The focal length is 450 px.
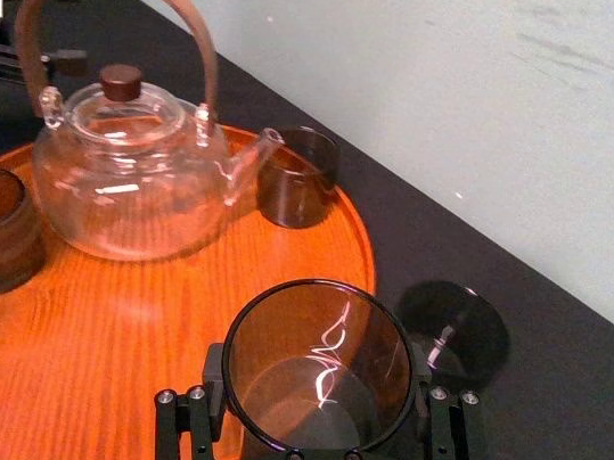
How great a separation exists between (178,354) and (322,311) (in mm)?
133

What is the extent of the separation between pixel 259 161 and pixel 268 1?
0.956ft

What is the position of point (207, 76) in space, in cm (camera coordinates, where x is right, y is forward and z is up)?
(-6.3, 28.3, 9.8)

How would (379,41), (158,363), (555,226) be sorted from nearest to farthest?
(158,363)
(555,226)
(379,41)

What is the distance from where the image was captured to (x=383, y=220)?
410 mm

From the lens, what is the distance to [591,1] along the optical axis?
11.46 inches

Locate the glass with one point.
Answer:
(318, 366)

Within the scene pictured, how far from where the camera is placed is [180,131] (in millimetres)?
306

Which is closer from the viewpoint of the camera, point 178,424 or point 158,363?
point 178,424

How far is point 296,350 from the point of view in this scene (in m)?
0.199

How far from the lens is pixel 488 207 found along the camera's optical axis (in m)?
0.415

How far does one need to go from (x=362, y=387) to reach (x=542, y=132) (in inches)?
10.55

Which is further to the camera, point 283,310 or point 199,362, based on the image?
point 199,362

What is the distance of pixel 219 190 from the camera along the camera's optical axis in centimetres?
33.2

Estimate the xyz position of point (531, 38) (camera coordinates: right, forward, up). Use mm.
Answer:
(165, 327, 141)

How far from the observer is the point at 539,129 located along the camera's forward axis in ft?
1.154

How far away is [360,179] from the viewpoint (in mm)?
452

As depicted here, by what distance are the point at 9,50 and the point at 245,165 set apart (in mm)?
180
